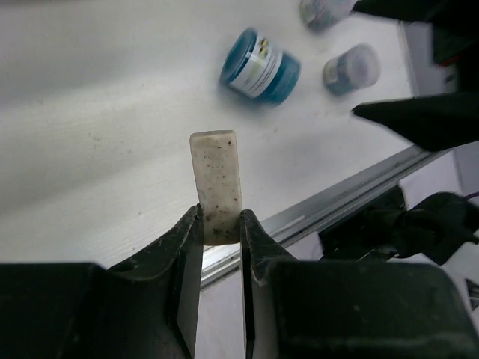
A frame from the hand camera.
What would the white speckled eraser measure tip to tip in inches? Digits only. 2.2
Is the blue jar near (263,72) small enough across to fit a 2 inches opening? (Y/N) N
Determine the physical width of the white speckled eraser. (in inches) Digits only. 0.8
Is it the blue jar near (263,72) or the white speckled eraser that's farther from the camera? blue jar
How far apart are the white speckled eraser near (213,149) and the blue jar near (263,72) in real space, point to point in inches? Digits only. 8.6
